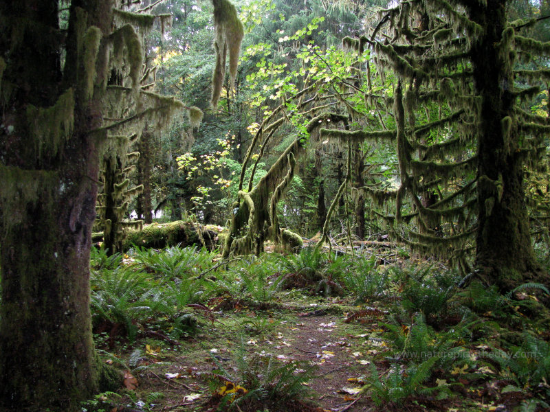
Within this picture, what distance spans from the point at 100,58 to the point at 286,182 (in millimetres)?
5530

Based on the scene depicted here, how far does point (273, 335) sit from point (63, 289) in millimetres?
3011

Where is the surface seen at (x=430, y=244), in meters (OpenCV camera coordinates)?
(2.61, 0.64, 5.68)

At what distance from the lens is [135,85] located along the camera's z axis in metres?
2.85

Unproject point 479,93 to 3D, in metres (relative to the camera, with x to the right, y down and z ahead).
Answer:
(3.25, -1.80, 5.36)

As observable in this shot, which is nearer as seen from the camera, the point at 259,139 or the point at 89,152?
the point at 89,152

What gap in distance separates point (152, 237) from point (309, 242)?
5.36m

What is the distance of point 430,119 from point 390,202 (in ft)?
10.7

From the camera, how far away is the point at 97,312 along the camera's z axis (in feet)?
13.8

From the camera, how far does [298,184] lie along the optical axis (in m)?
15.6

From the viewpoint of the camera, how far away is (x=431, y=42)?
21.9ft

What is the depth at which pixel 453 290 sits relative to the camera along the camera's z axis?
516 centimetres

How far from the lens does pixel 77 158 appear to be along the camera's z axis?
271 cm

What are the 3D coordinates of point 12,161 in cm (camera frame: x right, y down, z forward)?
(-196, -33, 251)

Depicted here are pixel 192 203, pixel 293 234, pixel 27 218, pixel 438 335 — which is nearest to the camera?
pixel 27 218

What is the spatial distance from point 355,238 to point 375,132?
5910mm

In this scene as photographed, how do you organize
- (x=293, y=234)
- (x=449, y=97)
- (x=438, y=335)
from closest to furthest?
(x=438, y=335), (x=449, y=97), (x=293, y=234)

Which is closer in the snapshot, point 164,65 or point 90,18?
point 90,18

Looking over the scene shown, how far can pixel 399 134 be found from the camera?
19.0ft

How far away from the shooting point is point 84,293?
2.80 m

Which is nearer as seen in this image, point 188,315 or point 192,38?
point 188,315

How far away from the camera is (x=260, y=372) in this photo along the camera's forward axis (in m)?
3.40

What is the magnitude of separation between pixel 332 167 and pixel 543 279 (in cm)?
1045
